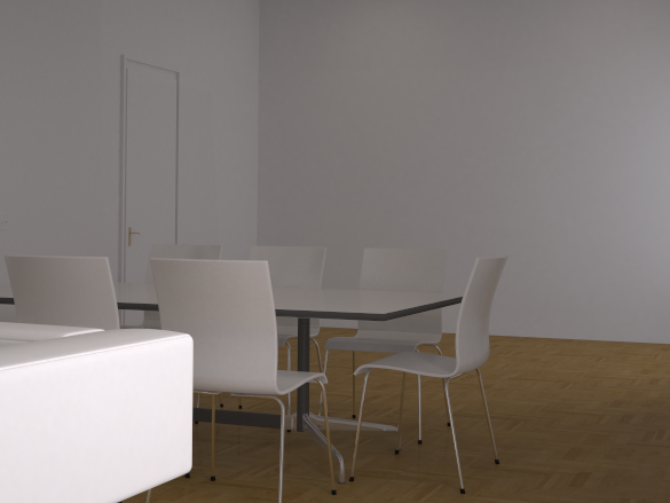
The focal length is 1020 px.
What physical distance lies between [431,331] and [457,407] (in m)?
0.76

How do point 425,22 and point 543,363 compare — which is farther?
point 425,22

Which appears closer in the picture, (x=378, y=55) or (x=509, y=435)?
(x=509, y=435)

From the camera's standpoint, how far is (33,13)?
7.26 meters

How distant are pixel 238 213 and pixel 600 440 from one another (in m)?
6.01

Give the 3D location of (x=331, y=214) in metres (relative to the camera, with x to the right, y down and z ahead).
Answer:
(-0.03, -0.38, 10.43)

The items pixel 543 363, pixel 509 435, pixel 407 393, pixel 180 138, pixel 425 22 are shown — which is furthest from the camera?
pixel 425 22

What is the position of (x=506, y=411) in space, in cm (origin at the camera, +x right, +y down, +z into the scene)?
(97, 91, 576)

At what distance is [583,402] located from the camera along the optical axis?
239 inches

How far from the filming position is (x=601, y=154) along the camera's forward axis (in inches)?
367

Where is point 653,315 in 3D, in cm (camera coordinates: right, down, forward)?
(290, 58, 917)

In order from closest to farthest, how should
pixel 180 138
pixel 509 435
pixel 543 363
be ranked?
pixel 509 435 < pixel 543 363 < pixel 180 138

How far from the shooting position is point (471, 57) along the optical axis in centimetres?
979

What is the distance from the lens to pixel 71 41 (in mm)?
7649

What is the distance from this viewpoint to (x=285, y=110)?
10.6 metres

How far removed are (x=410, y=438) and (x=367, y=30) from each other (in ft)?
19.9

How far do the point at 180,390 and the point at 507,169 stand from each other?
26.7 ft

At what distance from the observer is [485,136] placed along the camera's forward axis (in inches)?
384

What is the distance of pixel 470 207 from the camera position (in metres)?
9.84

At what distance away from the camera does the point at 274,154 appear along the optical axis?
10.7 meters

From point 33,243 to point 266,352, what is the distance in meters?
4.21

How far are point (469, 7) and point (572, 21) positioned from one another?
3.36 ft

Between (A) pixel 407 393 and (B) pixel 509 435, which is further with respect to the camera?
(A) pixel 407 393
